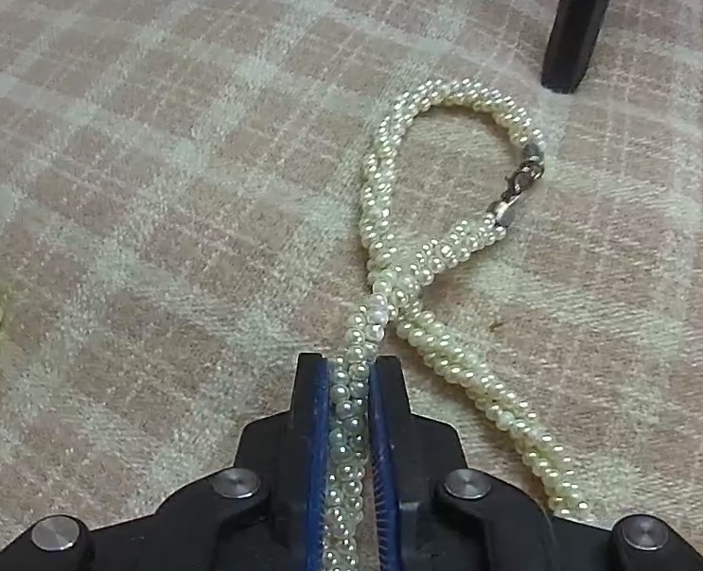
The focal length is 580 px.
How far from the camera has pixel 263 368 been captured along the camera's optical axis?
0.460 feet

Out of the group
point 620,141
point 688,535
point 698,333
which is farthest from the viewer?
point 620,141

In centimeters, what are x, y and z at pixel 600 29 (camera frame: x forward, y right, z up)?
(19.2, 9.6, 9.5)

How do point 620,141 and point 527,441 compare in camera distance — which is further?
point 620,141

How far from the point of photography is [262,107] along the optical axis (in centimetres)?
17.7

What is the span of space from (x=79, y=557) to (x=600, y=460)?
0.113m

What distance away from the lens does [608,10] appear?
0.197 metres

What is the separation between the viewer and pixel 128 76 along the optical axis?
0.186 metres

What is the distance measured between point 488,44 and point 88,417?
174 millimetres

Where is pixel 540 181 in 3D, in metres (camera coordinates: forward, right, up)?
(0.161, 0.055, 0.029)

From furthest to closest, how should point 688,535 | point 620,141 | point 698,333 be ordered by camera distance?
point 620,141, point 698,333, point 688,535

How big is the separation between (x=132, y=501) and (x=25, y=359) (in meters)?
0.051

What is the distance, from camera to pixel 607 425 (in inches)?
5.10

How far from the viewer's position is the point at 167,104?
0.179 m

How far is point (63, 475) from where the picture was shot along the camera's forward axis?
12.8 centimetres

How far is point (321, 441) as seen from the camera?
9.8 cm

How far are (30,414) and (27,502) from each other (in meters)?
0.024

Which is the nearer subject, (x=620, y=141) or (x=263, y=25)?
(x=620, y=141)

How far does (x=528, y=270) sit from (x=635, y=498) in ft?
0.216

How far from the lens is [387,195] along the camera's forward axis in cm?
15.9

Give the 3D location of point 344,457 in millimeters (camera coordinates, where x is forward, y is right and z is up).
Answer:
(125, -1, -38)

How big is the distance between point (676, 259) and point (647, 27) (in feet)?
0.350
